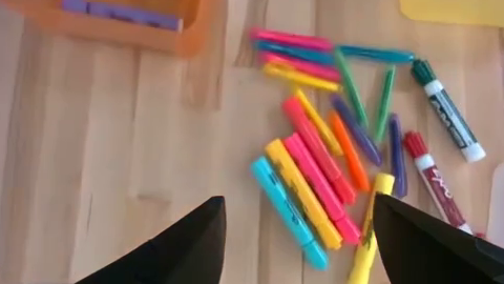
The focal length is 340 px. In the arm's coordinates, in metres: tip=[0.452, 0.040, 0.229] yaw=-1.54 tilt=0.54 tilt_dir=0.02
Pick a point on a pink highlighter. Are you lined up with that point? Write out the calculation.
Pink highlighter: pixel (300, 154)
Going straight down, the gripper lands at: (282, 217)
Gap right in the image ≈ 0.018 m
Gap up in the image ≈ 0.061 m
Image right, in the arm's axes = (cos(yaw), sin(yaw)) = (cos(-1.54), sin(-1.54)) = (0.031, -1.000)
Image up, in the arm's axes = (-sin(yaw), cos(yaw)) = (1.000, 0.031)
Move = gap right × image right + gap up × image up = 0.018 × (0.031, -1.000) + 0.061 × (1.000, 0.031) = (0.062, -0.016) m
Target = tip + move = (0.452, 0.040) + (0.062, -0.016) = (0.514, 0.024) m
Distance to move = √(0.062² + (-0.016)²) = 0.064 m
Lined up (within 0.02 m)? 0.064 ≥ 0.02, so no
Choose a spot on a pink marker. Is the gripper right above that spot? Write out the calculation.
Pink marker: pixel (293, 109)
Going straight down, the gripper lands at: (282, 217)
Gap right in the image ≈ 0.011 m
Gap up in the image ≈ 0.106 m
Image right, in the arm's axes = (cos(yaw), sin(yaw)) = (cos(-1.54), sin(-1.54)) = (0.031, -1.000)
Image up, in the arm's axes = (-sin(yaw), cos(yaw)) = (1.000, 0.031)
Move = gap right × image right + gap up × image up = 0.011 × (0.031, -1.000) + 0.106 × (1.000, 0.031) = (0.106, -0.008) m
Target = tip + move = (0.452, 0.040) + (0.106, -0.008) = (0.558, 0.032) m
Distance to move = √(0.106² + (-0.008)²) = 0.106 m
Lined up (within 0.02 m)? 0.106 ≥ 0.02, so no
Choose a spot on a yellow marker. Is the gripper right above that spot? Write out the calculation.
Yellow marker: pixel (277, 153)
Going straight down, the gripper lands at: (282, 217)
Gap right in the image ≈ -0.004 m
Gap up in the image ≈ 0.062 m
Image right, in the arm's axes = (cos(yaw), sin(yaw)) = (cos(-1.54), sin(-1.54)) = (0.031, -1.000)
Image up, in the arm's axes = (-sin(yaw), cos(yaw)) = (1.000, 0.031)
Move = gap right × image right + gap up × image up = -0.004 × (0.031, -1.000) + 0.062 × (1.000, 0.031) = (0.062, 0.006) m
Target = tip + move = (0.452, 0.040) + (0.062, 0.006) = (0.514, 0.046) m
Distance to move = √(0.062² + 0.006²) = 0.062 m
Lined up (within 0.02 m)? 0.062 ≥ 0.02, so no
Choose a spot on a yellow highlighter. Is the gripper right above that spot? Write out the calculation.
Yellow highlighter: pixel (323, 129)
Going straight down, the gripper lands at: (282, 217)
Gap right in the image ≈ 0.043 m
Gap up in the image ≈ 0.088 m
Image right, in the arm's axes = (cos(yaw), sin(yaw)) = (cos(-1.54), sin(-1.54)) = (0.031, -1.000)
Image up, in the arm's axes = (-sin(yaw), cos(yaw)) = (1.000, 0.031)
Move = gap right × image right + gap up × image up = 0.043 × (0.031, -1.000) + 0.088 × (1.000, 0.031) = (0.089, -0.040) m
Target = tip + move = (0.452, 0.040) + (0.089, -0.040) = (0.541, 0.000) m
Distance to move = √(0.089² + (-0.040)²) = 0.098 m
Lined up (within 0.02 m)? 0.098 ≥ 0.02, so no
